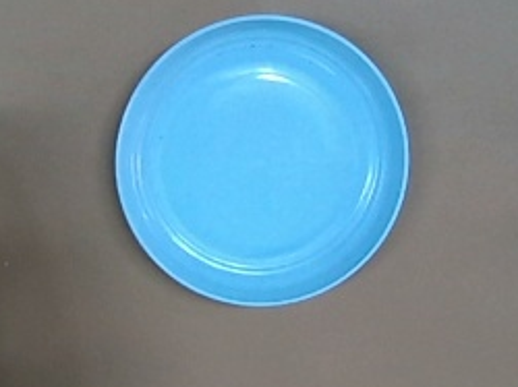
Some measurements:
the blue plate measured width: 197 mm
